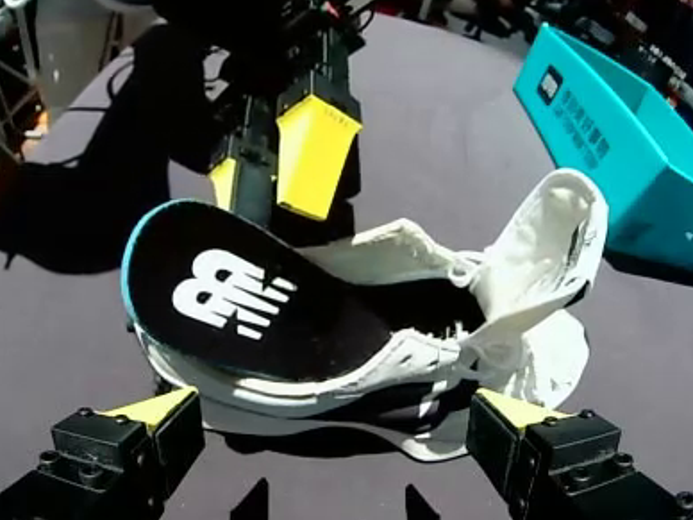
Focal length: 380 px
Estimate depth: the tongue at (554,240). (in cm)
approximately 14.4 centimetres
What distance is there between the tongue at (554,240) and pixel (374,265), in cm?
approximately 8.5 centimetres
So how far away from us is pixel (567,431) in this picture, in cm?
approximately 6.7 centimetres
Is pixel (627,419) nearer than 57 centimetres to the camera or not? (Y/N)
Y
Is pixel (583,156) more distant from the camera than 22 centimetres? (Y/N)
Y
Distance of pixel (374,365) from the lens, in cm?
approximately 13.8 centimetres
